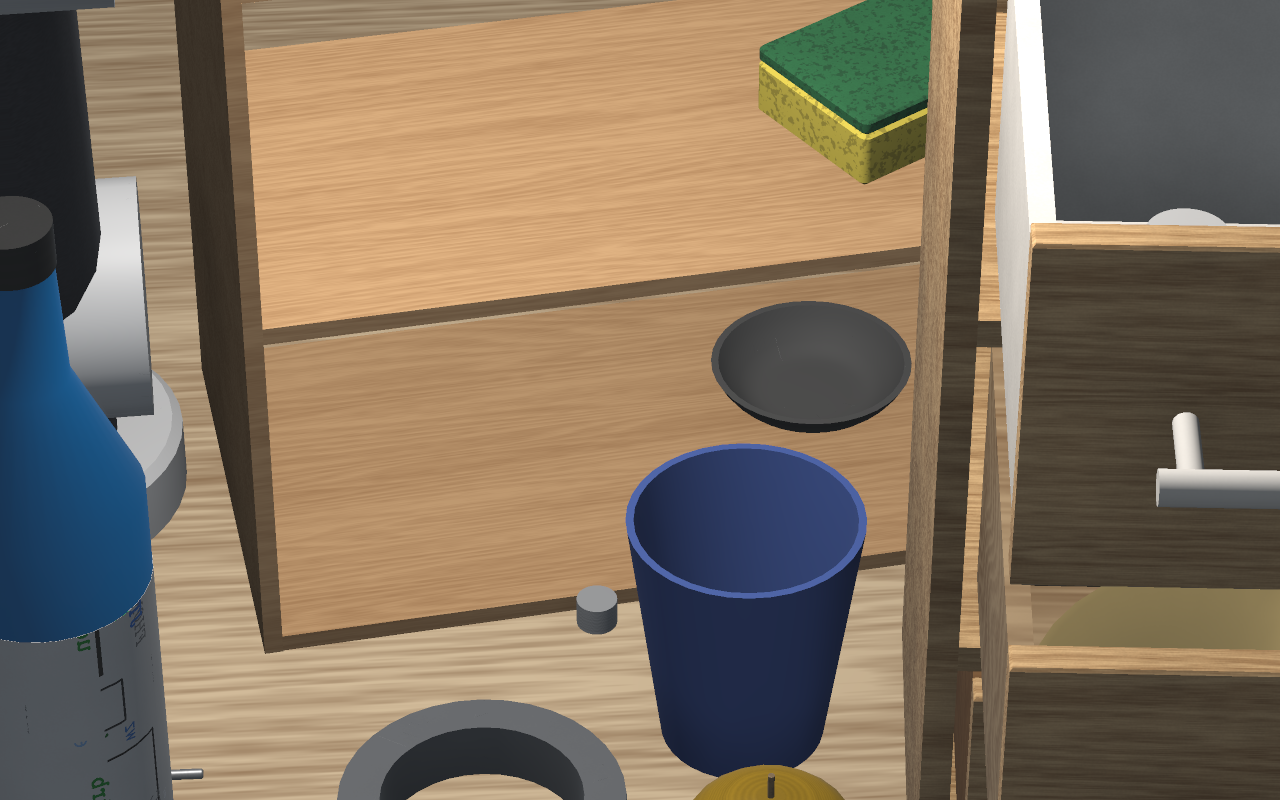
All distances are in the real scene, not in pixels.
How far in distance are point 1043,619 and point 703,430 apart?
342 millimetres

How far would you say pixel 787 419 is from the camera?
1849 mm

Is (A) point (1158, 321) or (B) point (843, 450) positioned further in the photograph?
(B) point (843, 450)

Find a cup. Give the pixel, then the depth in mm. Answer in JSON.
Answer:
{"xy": [744, 646], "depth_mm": 1665}

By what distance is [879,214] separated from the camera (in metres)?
1.737

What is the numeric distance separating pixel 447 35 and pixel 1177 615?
0.449 metres

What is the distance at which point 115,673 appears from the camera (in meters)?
1.578

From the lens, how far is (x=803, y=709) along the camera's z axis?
1.702 m

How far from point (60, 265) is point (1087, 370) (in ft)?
1.773

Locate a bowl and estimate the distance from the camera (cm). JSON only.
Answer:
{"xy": [811, 365], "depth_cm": 190.3}

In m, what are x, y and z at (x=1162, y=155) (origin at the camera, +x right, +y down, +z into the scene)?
(0.171, -0.080, 1.484)

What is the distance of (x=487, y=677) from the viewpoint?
1.766m

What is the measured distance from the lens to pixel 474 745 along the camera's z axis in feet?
5.621

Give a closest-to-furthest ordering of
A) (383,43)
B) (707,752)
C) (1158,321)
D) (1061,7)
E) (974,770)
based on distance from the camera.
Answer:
1. (1158,321)
2. (1061,7)
3. (974,770)
4. (707,752)
5. (383,43)

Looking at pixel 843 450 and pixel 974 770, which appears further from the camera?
pixel 843 450

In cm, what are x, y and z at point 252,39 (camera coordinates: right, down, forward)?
(-18.1, -16.8, 211.5)

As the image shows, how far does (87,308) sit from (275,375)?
16.5cm

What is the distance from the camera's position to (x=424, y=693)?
1759 mm

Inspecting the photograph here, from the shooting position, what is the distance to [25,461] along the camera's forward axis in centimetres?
152.4
